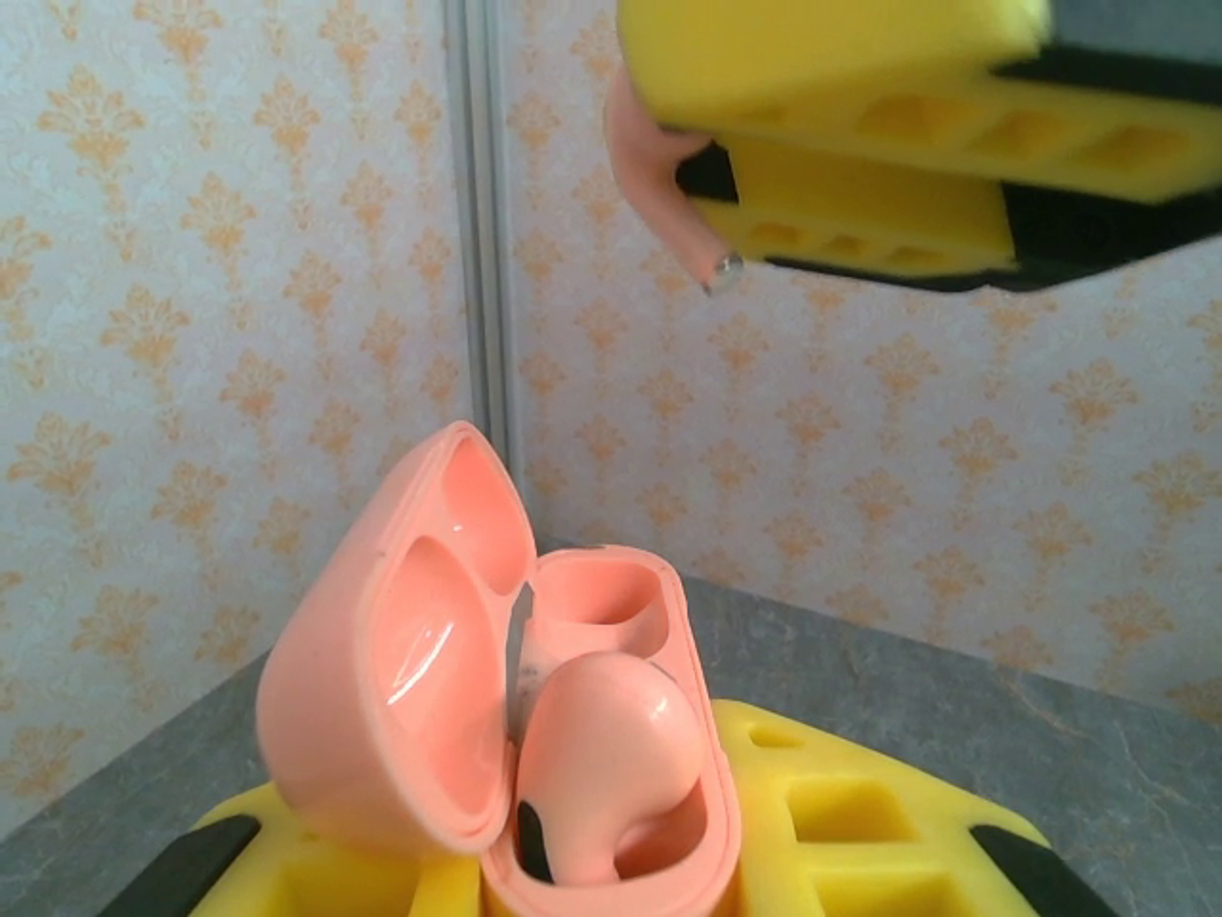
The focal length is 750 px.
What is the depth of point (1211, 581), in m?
0.579
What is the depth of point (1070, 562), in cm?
62.3
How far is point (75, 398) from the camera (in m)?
0.458
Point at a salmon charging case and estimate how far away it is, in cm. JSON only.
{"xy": [388, 749], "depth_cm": 4.8}
